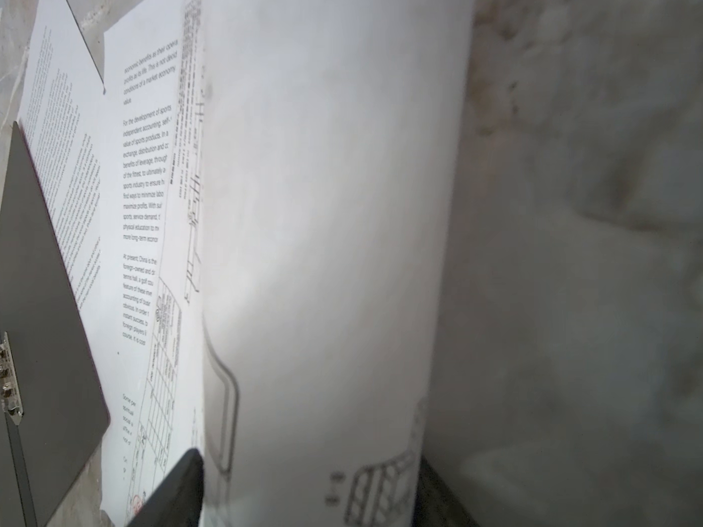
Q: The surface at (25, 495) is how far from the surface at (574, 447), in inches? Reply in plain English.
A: Straight-line distance, the surface at (574, 447) to the surface at (25, 495): 19.0 in.
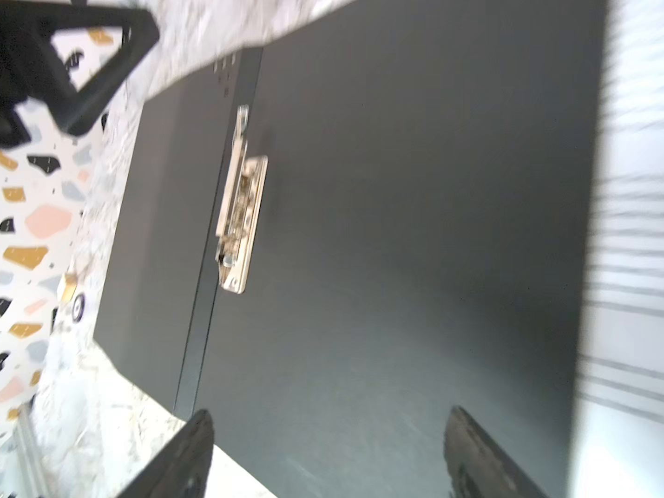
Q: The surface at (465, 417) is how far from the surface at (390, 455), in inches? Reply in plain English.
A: Straight-line distance, the surface at (390, 455) to the surface at (465, 417): 3.1 in.
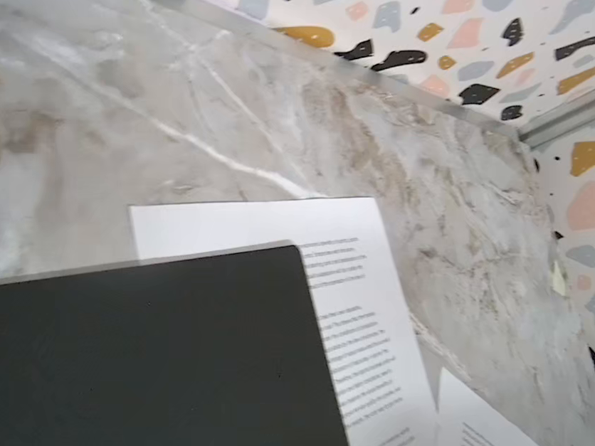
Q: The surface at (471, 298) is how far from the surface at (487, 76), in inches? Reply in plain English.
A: Straight-line distance, the surface at (487, 76) to the surface at (471, 298): 9.6 in.
